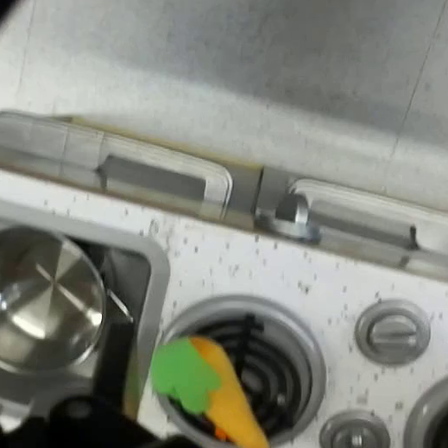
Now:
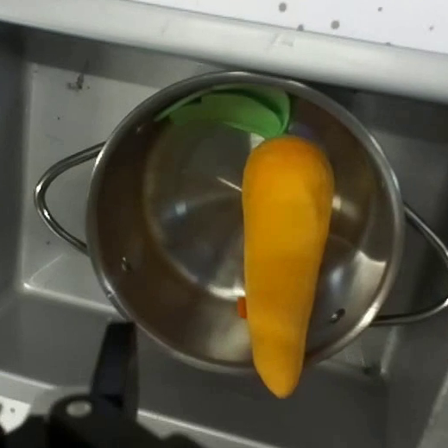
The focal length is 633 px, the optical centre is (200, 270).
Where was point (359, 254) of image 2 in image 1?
[88, 313]
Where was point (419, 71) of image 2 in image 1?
[102, 234]
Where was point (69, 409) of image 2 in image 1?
on the gripper
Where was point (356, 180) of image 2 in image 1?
[87, 278]
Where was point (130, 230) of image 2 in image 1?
out of view
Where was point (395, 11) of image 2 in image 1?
[92, 208]
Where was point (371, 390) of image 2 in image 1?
hidden
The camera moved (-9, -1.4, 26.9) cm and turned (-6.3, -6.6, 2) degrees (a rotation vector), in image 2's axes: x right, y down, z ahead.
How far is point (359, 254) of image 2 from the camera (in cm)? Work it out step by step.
Same point in image 1: (88, 313)
Lens distortion: small
With the camera's turn undone = (88, 313) rotated by (6.3, 6.6, -2) degrees = (163, 246)
Parallax in x = 163 − 359 = -196 px
Pixels from centre = 163 − 200 = -37 px
Depth = (focal length × move right − pixels from centre × move ahead) ÷ parallax = (633 × (-9) − (-37) × 26.9) ÷ (-196) = (-5697 − (-995.3)) ÷ (-196) = -4701.7 ÷ (-196) = 24.0 cm
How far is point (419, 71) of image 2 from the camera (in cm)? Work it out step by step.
Same point in image 1: (102, 234)
Lens distortion: small
With the camera's turn undone = (102, 234) rotated by (6.3, 6.6, -2) degrees = (173, 166)
Parallax in x = 173 − 419 = -246 px
Pixels from centre = 173 − 200 = -27 px
Depth = (focal length × move right − pixels from centre × move ahead) ÷ parallax = (633 × (-9) − (-27) × 26.9) ÷ (-246) = (-5697 − (-726.3)) ÷ (-246) = -4970.7 ÷ (-246) = 20.2 cm
